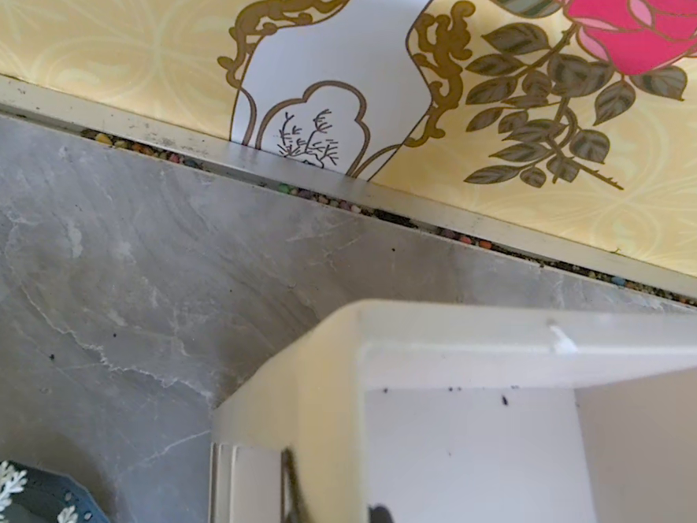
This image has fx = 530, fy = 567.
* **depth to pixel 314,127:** 0.388 m
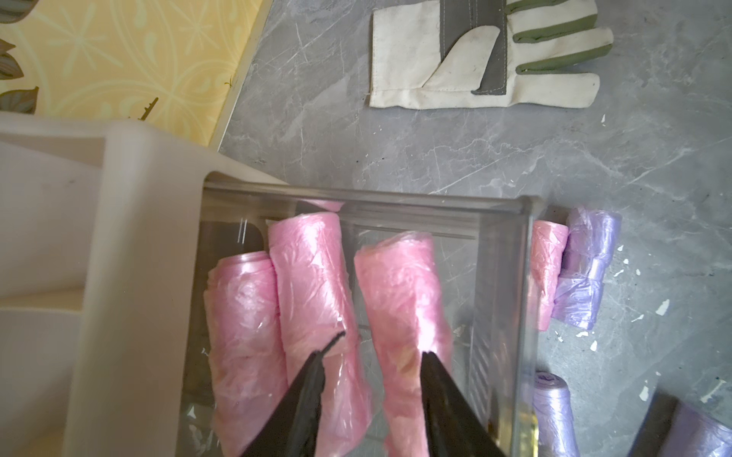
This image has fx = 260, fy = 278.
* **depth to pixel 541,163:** 0.282 m
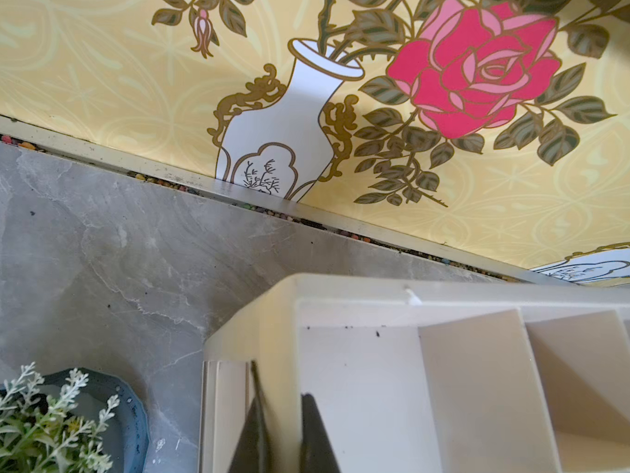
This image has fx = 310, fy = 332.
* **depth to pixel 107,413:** 0.170 m
